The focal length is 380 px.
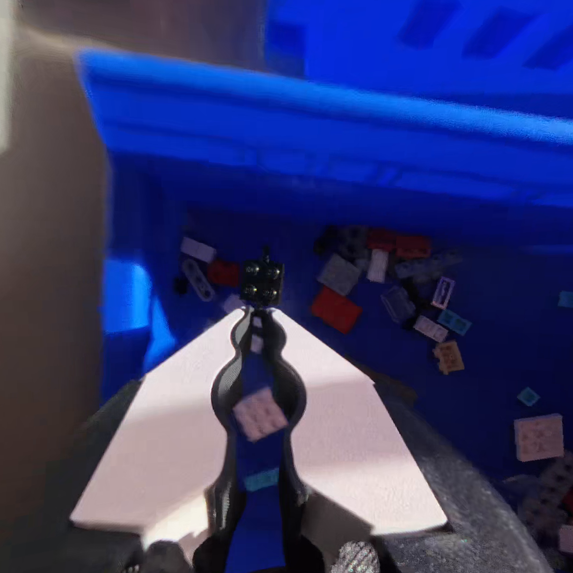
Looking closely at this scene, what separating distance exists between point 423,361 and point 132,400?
16.9cm

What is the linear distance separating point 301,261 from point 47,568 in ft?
0.564

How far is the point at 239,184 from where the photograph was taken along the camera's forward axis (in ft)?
0.539

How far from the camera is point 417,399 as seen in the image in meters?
0.208

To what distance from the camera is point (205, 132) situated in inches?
4.95

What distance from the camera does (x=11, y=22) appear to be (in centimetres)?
20.1

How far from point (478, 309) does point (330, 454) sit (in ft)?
0.554

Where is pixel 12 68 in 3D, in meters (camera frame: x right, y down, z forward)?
(-0.137, -0.105, 0.201)

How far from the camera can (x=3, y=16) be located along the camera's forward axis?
20.1cm

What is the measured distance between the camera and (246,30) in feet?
0.687

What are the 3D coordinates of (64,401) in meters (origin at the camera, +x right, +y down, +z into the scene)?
(-0.128, 0.068, 0.200)

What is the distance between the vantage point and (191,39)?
20.8 cm

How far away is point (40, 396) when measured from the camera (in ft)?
0.654

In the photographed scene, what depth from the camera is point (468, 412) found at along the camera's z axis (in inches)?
8.27

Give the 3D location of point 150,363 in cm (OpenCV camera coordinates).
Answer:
(-6.3, 3.7, 16.5)
